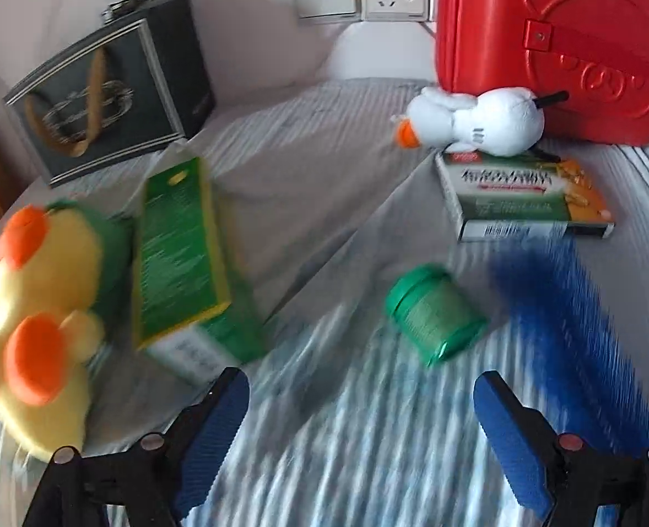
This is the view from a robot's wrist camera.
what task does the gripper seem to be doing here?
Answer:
reaching to pick up an object
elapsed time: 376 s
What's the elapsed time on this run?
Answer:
376 s
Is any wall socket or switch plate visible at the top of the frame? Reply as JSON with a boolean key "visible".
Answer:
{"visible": true}
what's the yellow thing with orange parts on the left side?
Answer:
It's a yellow plush toy that looks like a duck.
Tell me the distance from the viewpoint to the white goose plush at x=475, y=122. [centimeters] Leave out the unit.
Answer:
22.8
